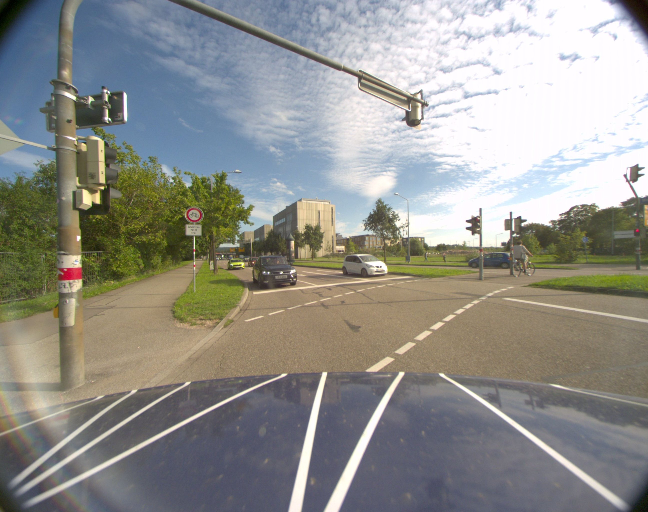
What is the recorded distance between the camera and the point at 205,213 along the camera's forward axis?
712 inches

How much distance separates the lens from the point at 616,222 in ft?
184

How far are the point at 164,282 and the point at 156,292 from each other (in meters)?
5.16

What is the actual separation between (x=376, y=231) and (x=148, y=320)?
38.7 m

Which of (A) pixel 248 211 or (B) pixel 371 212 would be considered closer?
(A) pixel 248 211

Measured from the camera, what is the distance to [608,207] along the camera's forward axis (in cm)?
5952

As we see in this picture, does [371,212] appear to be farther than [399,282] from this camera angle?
Yes

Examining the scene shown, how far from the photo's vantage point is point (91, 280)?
1205 cm

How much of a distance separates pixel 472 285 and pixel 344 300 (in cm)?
635

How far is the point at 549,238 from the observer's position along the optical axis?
79.7m

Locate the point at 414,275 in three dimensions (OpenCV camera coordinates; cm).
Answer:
(548, 105, 1392)

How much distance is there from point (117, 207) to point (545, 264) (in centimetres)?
3668

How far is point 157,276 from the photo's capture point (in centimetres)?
1927

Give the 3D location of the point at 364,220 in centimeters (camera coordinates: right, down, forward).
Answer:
(646, -631, 3760)

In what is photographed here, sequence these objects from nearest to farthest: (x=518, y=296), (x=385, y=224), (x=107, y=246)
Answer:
(x=518, y=296) → (x=107, y=246) → (x=385, y=224)

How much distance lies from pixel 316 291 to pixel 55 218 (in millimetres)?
11323

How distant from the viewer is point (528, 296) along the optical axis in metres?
7.57

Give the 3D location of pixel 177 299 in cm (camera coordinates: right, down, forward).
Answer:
(-576, 161, 887)

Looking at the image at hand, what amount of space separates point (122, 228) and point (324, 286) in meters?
11.9

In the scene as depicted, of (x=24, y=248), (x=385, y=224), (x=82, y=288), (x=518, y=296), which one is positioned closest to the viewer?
(x=518, y=296)

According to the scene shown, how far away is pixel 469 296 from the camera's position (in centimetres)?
807

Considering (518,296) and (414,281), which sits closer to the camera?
(518,296)

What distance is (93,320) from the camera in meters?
6.13
